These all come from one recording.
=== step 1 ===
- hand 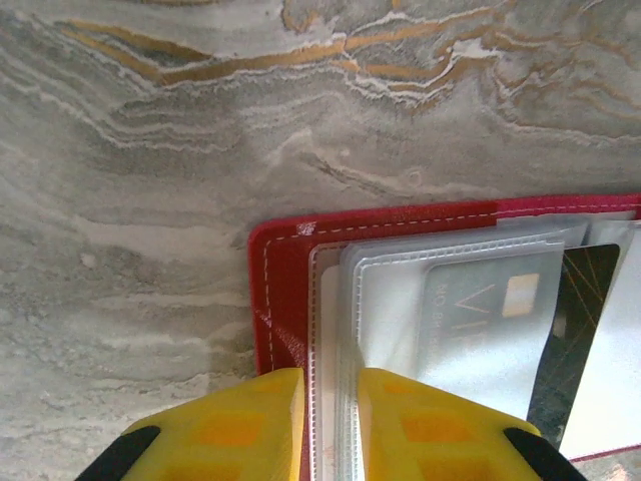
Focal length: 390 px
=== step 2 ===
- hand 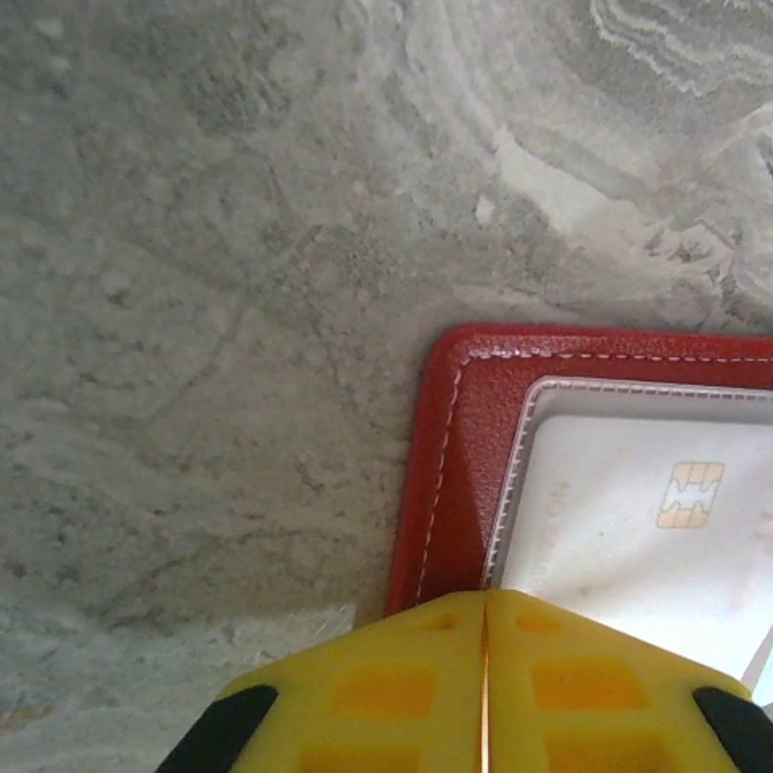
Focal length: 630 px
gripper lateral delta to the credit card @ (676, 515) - 3 cm to the right.
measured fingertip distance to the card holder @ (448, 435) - 3 cm.
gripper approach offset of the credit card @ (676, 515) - 1 cm.
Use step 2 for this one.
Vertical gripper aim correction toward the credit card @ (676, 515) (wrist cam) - Up.
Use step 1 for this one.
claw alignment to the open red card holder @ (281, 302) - 1 cm to the left; 2 cm up.
